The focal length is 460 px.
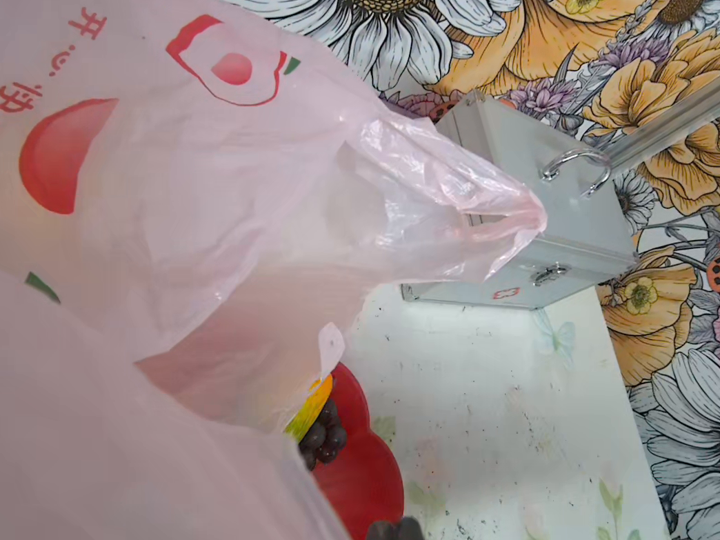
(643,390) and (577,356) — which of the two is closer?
(577,356)

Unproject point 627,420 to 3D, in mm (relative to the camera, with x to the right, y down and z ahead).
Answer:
(425, 222, 698)

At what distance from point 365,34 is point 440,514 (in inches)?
20.27

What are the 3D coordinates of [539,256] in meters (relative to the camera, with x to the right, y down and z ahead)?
(0.185, -0.013, 0.464)

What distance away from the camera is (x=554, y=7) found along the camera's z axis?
56.7 centimetres

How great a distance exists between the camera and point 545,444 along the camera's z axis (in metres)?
0.57

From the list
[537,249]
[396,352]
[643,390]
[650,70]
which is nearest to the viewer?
[537,249]

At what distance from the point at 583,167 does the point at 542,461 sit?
13.25 inches

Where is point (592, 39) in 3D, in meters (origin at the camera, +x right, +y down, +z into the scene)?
(0.318, -0.293, 0.616)

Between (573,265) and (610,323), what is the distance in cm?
41.5

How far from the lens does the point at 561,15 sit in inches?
22.67

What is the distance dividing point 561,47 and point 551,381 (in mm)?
429

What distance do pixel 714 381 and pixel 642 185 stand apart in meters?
0.34

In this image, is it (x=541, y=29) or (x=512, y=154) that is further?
(x=541, y=29)

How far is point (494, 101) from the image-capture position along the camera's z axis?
0.48 metres

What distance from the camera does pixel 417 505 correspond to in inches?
17.27

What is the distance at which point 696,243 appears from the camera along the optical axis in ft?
2.41

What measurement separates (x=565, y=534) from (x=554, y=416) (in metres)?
0.13

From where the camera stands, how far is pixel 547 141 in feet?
1.70

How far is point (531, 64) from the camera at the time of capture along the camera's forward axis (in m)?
0.65

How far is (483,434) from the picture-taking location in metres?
0.52

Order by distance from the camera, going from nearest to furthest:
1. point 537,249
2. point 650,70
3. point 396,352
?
point 537,249, point 396,352, point 650,70

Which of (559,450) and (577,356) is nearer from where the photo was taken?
(559,450)
